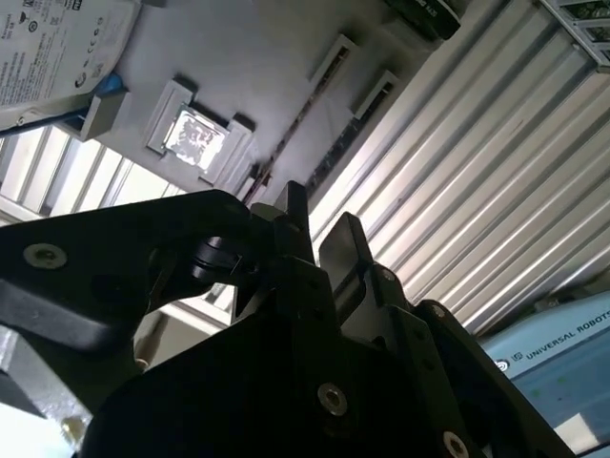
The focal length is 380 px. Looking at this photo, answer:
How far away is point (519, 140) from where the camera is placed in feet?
0.930

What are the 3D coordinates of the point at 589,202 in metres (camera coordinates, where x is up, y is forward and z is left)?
(0.021, 0.307, -0.235)

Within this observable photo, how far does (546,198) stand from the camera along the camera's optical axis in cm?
30.6

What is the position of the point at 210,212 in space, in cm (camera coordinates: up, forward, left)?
(0.4, 10.3, 2.6)

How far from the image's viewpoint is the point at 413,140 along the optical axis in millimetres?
284

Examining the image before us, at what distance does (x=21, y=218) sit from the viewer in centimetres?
31.4

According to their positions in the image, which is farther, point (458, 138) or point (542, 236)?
point (542, 236)

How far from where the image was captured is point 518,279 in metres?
0.343

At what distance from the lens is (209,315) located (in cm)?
36.0

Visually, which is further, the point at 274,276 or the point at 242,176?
the point at 242,176

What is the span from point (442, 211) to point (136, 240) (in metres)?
0.275

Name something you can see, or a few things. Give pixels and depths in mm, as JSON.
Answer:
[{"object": "ram", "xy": [300, 116], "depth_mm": 267}]

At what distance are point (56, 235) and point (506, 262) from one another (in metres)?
0.350

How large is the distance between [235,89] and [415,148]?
0.139m

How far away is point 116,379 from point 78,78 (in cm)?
20.7

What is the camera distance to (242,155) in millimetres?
279

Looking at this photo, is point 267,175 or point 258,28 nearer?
point 258,28

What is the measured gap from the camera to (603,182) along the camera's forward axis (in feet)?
0.981
